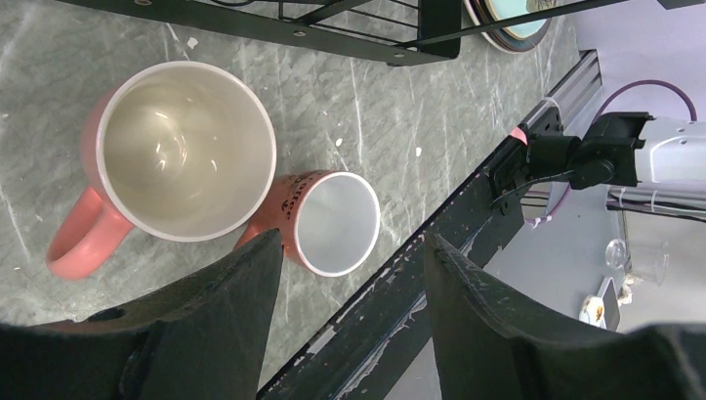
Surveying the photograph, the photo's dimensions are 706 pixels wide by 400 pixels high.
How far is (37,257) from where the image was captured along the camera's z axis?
0.25 meters

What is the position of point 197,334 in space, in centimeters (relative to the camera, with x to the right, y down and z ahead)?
(-2.8, 2.5, 7.9)

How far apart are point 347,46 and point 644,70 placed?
61.9 cm

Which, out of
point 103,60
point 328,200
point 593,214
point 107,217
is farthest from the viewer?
point 593,214

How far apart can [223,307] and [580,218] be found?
776 mm

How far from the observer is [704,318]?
0.87 m

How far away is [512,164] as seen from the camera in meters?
0.55

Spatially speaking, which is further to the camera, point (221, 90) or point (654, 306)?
point (654, 306)

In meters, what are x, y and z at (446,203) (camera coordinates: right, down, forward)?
(0.110, 0.004, 0.488)

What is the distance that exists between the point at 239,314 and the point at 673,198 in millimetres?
885

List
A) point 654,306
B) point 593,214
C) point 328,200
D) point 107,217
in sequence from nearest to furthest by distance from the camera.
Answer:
point 107,217, point 328,200, point 593,214, point 654,306

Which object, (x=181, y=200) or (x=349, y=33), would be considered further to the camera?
(x=349, y=33)

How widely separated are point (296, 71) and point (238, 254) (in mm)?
256

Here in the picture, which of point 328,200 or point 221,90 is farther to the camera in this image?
point 328,200

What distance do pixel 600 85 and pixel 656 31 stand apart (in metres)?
0.12

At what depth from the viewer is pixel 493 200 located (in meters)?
0.54

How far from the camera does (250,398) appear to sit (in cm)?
11.4

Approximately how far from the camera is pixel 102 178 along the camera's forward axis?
0.17 m

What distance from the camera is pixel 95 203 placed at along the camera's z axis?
0.21 meters

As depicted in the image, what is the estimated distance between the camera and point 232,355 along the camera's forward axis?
0.321 ft

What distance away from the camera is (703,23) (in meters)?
0.59

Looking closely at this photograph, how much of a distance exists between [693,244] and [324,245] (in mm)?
860

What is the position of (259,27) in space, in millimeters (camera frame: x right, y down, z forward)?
(-59, -110, 268)
